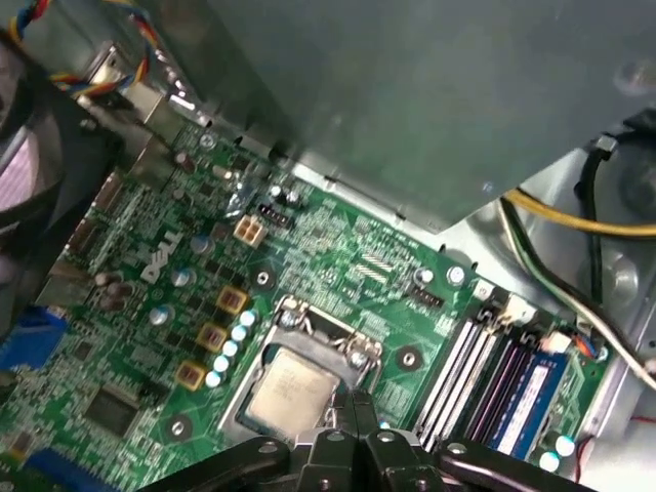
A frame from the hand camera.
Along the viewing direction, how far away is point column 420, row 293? Around 18.3 cm
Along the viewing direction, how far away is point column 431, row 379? Around 17.9 cm
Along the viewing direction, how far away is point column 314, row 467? Around 9.2 cm
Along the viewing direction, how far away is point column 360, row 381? Around 17.7 cm
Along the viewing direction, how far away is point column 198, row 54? Around 14.3 cm
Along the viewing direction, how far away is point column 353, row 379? Around 17.7 cm
